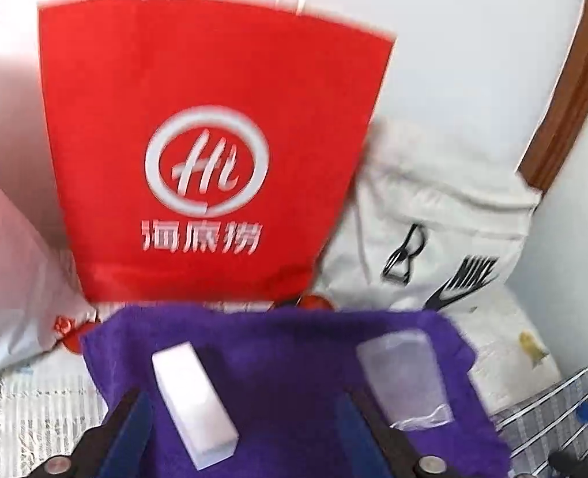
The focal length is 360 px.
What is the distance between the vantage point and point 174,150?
0.225 meters

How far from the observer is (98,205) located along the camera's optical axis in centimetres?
23.7

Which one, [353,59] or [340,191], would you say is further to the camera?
[340,191]

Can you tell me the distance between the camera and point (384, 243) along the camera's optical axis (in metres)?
0.348

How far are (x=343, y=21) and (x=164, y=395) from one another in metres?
0.292

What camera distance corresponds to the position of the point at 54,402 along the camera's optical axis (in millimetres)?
218

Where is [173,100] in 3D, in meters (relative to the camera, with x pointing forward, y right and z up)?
(0.202, -0.072, 0.090)

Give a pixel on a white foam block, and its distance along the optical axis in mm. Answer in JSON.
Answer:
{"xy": [195, 412], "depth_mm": 201}

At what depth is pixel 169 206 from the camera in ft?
0.830

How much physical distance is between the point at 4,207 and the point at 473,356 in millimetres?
463

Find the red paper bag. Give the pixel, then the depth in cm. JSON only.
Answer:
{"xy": [211, 157], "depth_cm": 23.5}

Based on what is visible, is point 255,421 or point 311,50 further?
point 255,421

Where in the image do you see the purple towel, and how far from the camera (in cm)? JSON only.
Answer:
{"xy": [291, 422], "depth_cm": 26.4}

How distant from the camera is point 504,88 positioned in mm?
462

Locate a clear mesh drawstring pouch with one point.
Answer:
(404, 379)

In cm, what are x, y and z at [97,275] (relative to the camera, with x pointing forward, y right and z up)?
(28.2, -17.5, -2.8)

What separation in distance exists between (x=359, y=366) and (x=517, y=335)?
31.9 cm

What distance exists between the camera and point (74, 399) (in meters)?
0.227

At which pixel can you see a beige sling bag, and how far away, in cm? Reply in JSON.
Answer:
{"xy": [436, 238], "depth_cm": 34.7}

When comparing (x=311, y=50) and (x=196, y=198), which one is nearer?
(x=311, y=50)

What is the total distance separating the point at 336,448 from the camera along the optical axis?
0.256 m

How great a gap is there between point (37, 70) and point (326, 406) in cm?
41.2
